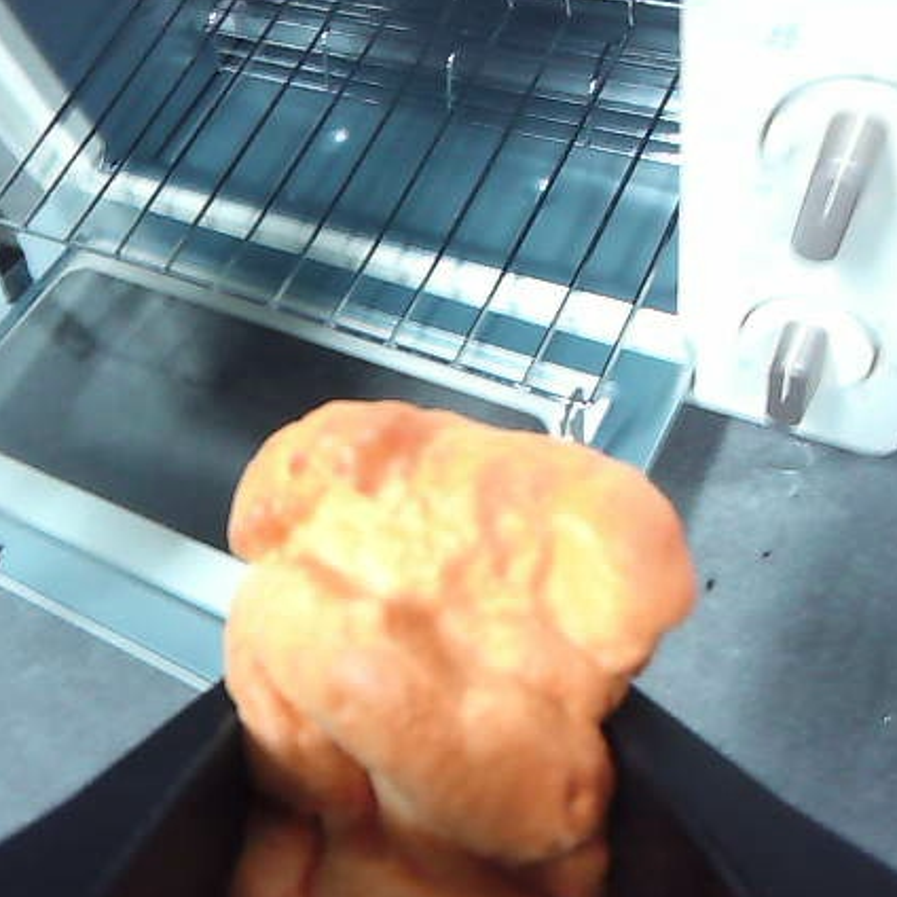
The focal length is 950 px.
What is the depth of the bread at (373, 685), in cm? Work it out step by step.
Physical span ≈ 4.0 cm
Opposite edges: (226, 683), (626, 691)
Span in the image = √((626 − 226)² + (691 − 683)²) = 400 px
Distance = focal length × physical span ÷ span in the image = 950 × 4.0 ÷ 400 = 9.5 cm
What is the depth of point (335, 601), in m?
0.090
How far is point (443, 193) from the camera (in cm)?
40.5
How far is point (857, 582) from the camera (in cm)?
31.3
